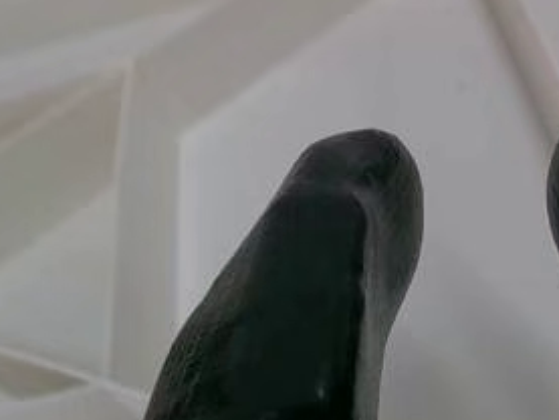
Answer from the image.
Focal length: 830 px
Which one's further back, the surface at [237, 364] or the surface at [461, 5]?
The surface at [461, 5]
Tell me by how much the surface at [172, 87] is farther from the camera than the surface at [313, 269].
15.6 cm
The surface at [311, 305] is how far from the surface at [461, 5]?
18.2 cm
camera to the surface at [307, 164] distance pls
8.8 cm
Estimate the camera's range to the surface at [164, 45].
22.1 cm
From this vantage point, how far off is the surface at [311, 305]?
6.5 cm
